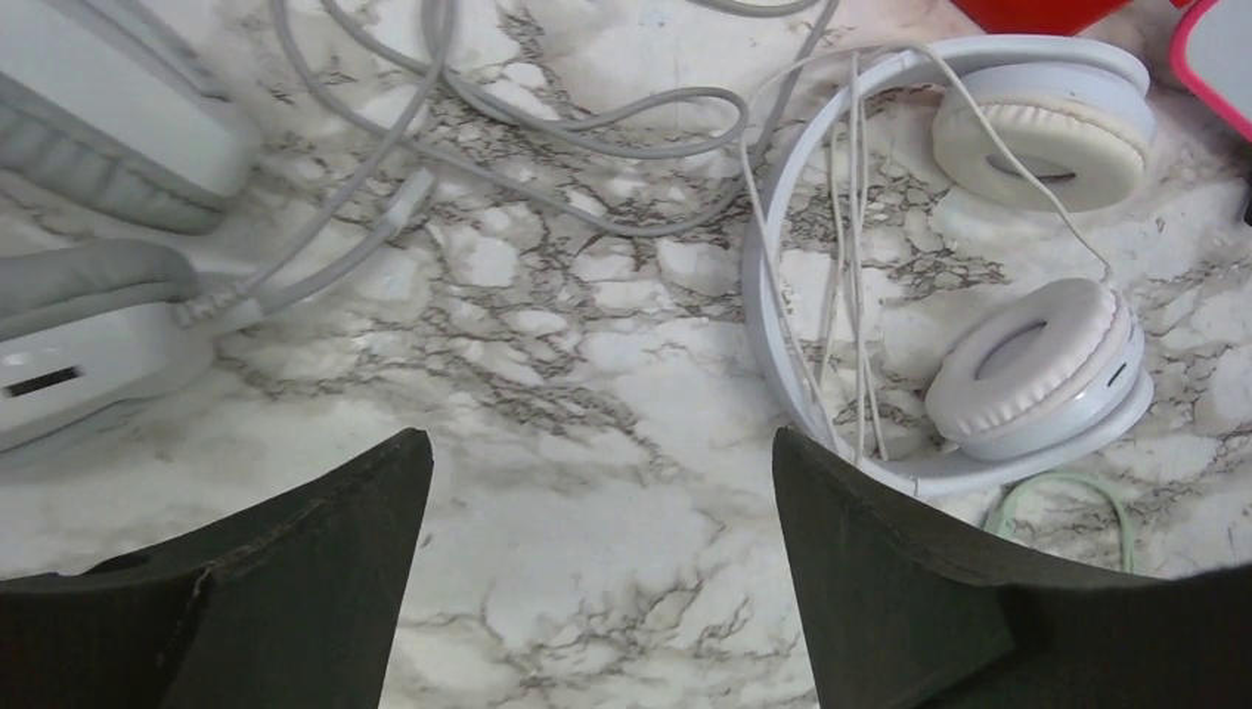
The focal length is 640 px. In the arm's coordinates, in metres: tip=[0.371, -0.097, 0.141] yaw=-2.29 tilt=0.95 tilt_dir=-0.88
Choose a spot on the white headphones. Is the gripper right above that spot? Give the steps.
White headphones: at (1041, 390)
Where the gripper would land: (547, 423)
Gap right in the image ≈ 0.184 m
Gap up in the image ≈ 0.012 m
Image right, in the arm's axes = (cos(yaw), sin(yaw)) = (cos(-2.29), sin(-2.29)) = (-0.659, -0.752)
Image up, in the arm's axes = (-sin(yaw), cos(yaw)) = (0.752, -0.659)
Move = gap right × image right + gap up × image up = 0.184 × (-0.659, -0.752) + 0.012 × (0.752, -0.659) = (-0.112, -0.146) m
New position = tip + move = (0.371, -0.097) + (-0.112, -0.146) = (0.259, -0.243) m
Distance to move = √((-0.112)² + (-0.146)²) = 0.184 m
Lined up (within 0.02 m)? 0.184 ≥ 0.02, so no
